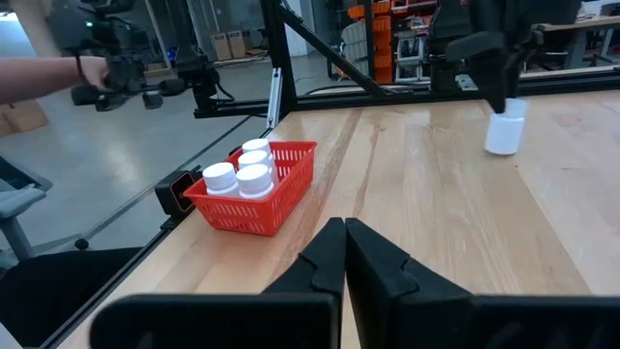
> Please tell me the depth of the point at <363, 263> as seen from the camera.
About 0.075 metres.
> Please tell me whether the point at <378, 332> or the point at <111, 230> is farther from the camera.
The point at <111, 230>.
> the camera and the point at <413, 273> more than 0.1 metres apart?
No.
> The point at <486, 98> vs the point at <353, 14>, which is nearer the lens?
The point at <486, 98>.
